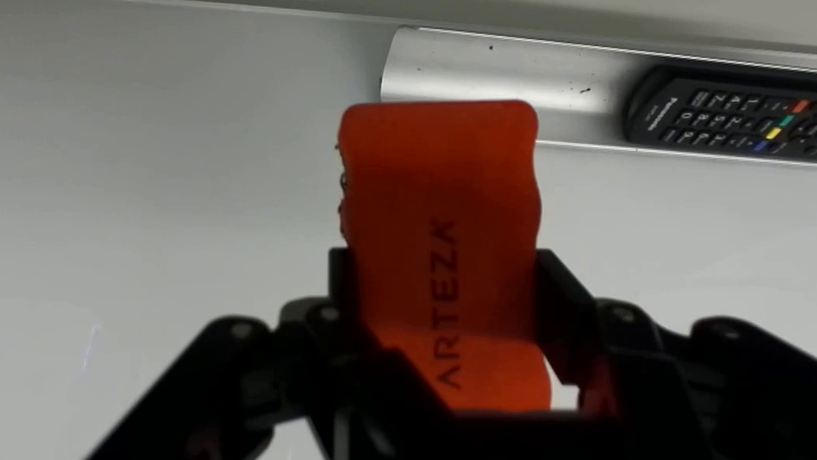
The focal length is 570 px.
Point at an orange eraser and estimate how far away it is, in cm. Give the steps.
Pixel: (438, 171)
Opposite edges: (354, 262), (533, 253)
Apparent span = √((533 - 354)² + (262 - 253)²) = 179 px
True span ≈ 4.8 cm
Depth = focal length · true span / apparent span = 570 · 4.8 / 179 = 15.3 cm
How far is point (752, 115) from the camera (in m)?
0.339
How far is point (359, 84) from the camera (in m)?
0.361
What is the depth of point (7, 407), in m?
0.349
